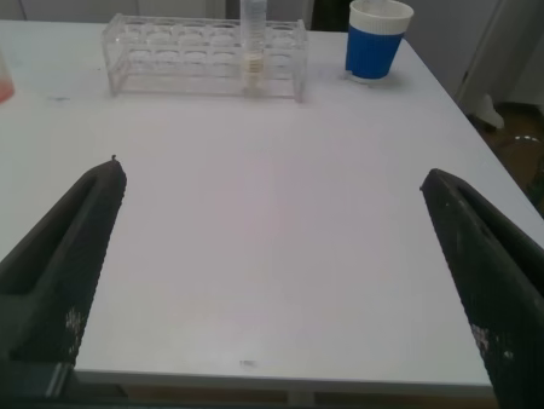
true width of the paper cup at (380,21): 6 cm
